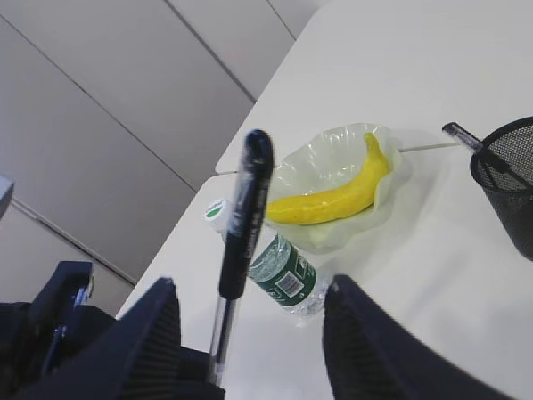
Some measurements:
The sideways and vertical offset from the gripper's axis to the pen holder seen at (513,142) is 23.3cm right and 4.1cm down.
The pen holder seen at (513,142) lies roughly 35.1cm from the fingertips.
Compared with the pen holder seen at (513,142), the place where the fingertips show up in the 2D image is lower.
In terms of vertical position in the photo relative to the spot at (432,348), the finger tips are further up.
